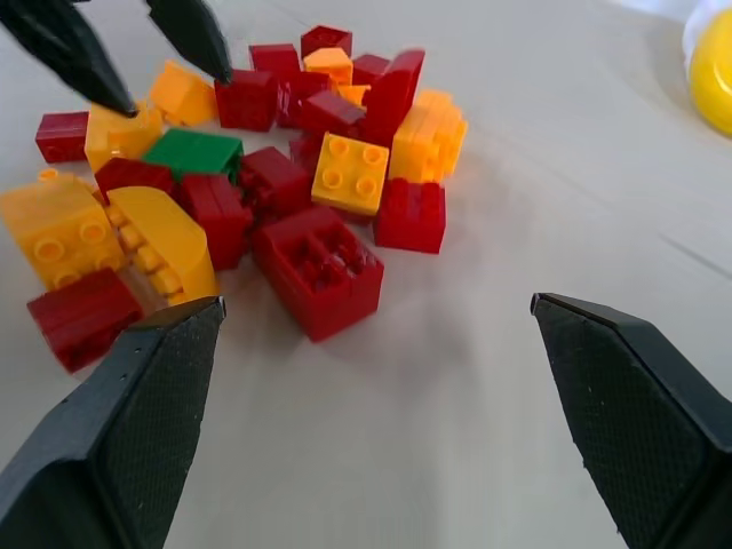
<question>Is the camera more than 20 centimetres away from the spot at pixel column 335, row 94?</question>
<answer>Yes</answer>
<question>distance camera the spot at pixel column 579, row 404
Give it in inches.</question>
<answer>3.3 inches</answer>
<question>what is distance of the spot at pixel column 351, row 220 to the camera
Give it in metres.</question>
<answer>0.222 metres</answer>
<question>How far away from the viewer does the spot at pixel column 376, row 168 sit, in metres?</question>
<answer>0.209 metres</answer>
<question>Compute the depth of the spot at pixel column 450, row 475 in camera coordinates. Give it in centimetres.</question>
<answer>15.1 centimetres</answer>
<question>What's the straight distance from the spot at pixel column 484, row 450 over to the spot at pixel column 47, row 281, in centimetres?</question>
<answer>17.5 centimetres</answer>
